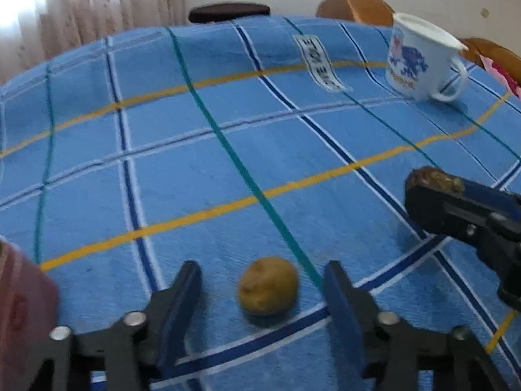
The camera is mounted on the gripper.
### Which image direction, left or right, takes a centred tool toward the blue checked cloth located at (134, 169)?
left

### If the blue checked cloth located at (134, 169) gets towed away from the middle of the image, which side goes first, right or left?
left

